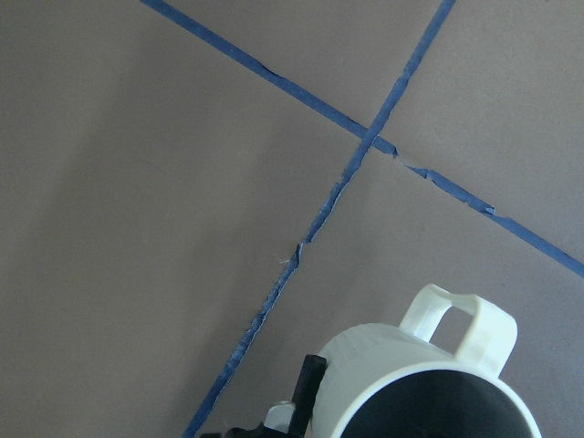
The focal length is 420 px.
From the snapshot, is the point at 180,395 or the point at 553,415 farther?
the point at 553,415

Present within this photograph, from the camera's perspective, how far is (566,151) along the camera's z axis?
1.208 ft

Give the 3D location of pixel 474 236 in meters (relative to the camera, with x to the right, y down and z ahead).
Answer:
(0.156, 0.013, 0.363)

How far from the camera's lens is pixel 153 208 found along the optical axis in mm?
344

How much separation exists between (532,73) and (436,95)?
0.088 meters

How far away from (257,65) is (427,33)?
0.146m

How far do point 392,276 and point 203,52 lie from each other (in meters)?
0.242

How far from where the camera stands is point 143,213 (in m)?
0.344

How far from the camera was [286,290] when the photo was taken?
352 millimetres

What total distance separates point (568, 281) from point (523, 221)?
0.222 feet

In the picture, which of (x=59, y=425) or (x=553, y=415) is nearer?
(x=59, y=425)

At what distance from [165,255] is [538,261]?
317 millimetres

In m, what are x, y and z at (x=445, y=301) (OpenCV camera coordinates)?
(0.085, 0.044, 0.236)

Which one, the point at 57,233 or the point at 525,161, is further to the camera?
the point at 525,161

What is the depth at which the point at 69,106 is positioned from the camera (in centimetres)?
33.9

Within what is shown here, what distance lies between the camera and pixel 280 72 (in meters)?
0.350

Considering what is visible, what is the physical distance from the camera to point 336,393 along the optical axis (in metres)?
0.184

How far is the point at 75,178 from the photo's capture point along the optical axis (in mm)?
339

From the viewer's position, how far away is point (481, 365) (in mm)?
192

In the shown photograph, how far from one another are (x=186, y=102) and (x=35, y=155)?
0.127m

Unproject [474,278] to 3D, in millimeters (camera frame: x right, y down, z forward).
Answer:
(156, 49, 364)
